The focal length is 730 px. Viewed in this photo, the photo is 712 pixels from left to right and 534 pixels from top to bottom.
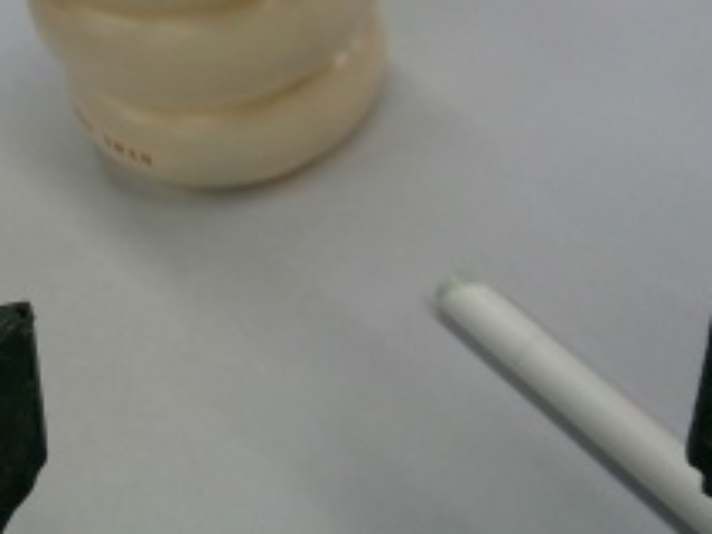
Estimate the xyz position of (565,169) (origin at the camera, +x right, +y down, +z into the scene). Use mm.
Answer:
(63, -29, 227)

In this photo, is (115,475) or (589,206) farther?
(589,206)

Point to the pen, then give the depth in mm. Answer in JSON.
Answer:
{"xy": [575, 384], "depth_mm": 178}

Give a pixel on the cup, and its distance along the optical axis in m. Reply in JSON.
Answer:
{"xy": [206, 31], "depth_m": 0.173}

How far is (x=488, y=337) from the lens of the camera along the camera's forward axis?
188 millimetres

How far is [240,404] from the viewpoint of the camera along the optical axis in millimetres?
186

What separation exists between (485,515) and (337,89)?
0.395 ft

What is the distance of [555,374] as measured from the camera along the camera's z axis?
0.180 m

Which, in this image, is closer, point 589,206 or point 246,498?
point 246,498

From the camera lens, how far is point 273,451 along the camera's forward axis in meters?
0.179

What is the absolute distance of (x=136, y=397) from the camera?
18.8 cm

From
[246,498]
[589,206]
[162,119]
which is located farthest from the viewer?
[589,206]

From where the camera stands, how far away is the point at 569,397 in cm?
17.8

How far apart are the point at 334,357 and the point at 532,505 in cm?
6.0

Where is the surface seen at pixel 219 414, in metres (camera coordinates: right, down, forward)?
(-0.035, 0.038, 0.185)

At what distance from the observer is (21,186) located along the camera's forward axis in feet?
0.760

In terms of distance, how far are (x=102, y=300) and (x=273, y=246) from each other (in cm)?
5.2

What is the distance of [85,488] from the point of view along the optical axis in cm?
17.4

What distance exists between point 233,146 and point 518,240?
8.5cm
